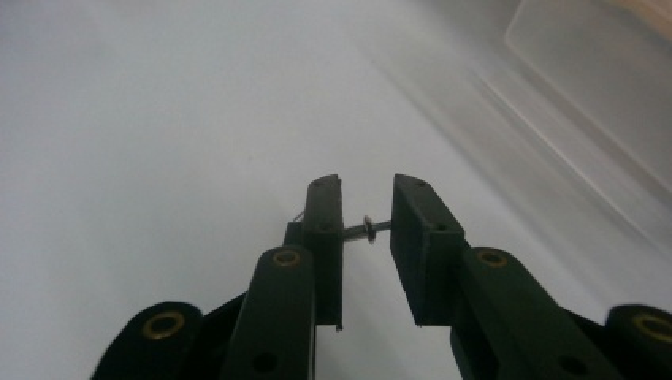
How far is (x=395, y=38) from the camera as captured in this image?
0.193 meters

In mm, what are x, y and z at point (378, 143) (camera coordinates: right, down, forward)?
(21, -23, 172)

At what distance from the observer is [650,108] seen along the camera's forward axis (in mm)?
170

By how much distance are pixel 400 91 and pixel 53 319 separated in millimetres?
196

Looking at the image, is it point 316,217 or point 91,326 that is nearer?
point 316,217

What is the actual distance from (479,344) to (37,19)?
0.946ft

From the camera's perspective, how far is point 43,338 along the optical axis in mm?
150

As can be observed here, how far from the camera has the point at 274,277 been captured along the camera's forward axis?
66 millimetres

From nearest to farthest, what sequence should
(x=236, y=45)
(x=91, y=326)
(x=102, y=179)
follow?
(x=91, y=326)
(x=102, y=179)
(x=236, y=45)

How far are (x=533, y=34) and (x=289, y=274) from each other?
0.198 metres

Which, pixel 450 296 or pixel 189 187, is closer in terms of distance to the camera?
pixel 450 296

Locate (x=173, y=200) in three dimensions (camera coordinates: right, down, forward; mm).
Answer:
(-79, 5, 168)

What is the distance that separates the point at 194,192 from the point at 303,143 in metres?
0.059

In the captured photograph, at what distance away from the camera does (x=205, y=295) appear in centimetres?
15.2

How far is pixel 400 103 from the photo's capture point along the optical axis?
17.9 cm

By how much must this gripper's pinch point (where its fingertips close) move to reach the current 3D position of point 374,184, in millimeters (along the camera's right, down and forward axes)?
(10, -9, 53)

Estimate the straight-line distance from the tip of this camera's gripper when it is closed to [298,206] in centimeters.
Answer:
5.7

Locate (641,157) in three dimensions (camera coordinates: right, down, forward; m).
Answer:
(0.145, -0.015, 0.162)

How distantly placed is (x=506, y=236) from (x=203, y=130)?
0.157m

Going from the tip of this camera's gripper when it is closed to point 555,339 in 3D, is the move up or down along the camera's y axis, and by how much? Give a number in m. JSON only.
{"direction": "down", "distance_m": 0.016}

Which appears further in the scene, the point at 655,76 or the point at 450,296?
the point at 655,76

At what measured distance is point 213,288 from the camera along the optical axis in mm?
153

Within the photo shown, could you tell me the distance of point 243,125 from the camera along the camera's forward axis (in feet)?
0.589

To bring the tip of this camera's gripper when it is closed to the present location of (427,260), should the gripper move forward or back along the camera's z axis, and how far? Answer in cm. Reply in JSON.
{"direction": "back", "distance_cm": 3.5}

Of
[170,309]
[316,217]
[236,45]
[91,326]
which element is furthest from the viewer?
[236,45]

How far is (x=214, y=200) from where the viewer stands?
0.167 metres

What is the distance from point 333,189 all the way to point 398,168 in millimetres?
73
